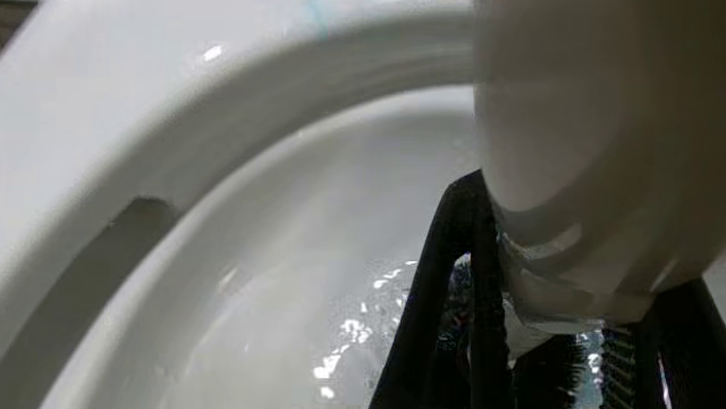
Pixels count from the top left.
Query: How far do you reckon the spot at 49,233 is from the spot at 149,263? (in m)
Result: 0.055 meters
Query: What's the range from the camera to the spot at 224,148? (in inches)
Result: 10.4 inches
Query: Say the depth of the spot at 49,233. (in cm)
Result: 23.6 centimeters
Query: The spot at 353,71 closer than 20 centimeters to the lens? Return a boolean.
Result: false
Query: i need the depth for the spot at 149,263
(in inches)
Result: 11.3 inches
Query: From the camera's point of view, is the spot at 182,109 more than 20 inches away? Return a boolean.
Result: false
